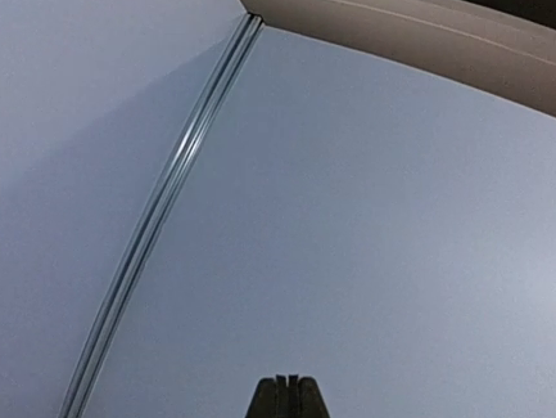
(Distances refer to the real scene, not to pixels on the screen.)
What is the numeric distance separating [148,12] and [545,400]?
2.555 ft

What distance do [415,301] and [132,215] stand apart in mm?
465

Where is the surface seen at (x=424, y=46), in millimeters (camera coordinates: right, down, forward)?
(891, -972, 2426)

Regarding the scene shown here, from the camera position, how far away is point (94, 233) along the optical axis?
64.0cm

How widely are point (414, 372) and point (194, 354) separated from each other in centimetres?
34.2

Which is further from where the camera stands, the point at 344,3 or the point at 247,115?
the point at 344,3

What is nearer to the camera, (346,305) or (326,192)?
(346,305)

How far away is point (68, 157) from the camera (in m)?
0.535

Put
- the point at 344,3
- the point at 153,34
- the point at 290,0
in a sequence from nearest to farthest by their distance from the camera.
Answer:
the point at 153,34
the point at 344,3
the point at 290,0

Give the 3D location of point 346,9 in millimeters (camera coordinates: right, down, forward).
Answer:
(411, -1196, 2428)

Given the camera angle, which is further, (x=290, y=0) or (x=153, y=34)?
(x=290, y=0)

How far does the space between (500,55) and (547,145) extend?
1898 millimetres

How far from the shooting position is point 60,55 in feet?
1.497

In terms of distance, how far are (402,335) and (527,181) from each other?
0.939 ft

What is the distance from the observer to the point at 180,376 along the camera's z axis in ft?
2.225

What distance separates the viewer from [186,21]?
24.33 inches

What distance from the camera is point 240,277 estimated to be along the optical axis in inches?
26.76

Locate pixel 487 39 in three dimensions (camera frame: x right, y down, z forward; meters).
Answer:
(1.130, -0.895, 2.043)

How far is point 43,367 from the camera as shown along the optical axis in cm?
63.5

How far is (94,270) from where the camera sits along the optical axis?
2.195 ft

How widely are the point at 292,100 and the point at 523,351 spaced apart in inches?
20.92

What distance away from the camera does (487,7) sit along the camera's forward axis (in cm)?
199.2

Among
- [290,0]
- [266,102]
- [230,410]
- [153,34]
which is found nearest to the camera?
[153,34]
